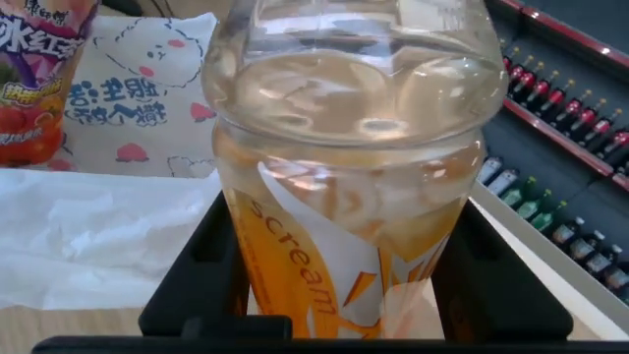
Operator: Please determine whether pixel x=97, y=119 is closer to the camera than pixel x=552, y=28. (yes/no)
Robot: Yes.
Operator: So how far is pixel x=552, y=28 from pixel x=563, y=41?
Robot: Approximately 0.08 m.
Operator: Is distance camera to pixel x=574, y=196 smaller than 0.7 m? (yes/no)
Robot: No.
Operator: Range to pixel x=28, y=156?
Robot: Approximately 0.26 m.
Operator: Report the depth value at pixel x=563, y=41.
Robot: Approximately 1.45 m.
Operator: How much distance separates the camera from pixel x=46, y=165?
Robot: Approximately 0.27 m.
